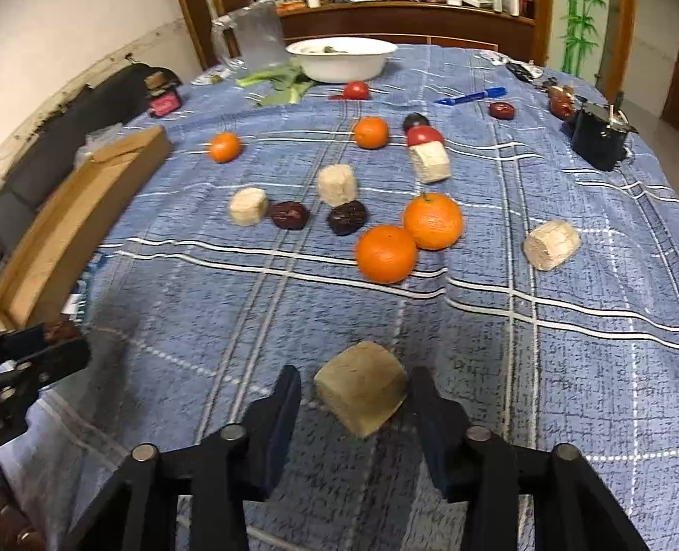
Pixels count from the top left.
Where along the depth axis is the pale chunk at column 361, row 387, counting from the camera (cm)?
Around 10.9 cm.
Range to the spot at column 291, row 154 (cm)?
Around 26.7 cm.
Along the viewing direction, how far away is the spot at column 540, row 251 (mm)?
Around 151 mm.
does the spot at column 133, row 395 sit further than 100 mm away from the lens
Yes.
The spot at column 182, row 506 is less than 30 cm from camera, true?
Yes.
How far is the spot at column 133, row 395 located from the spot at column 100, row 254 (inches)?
Around 6.9 in.
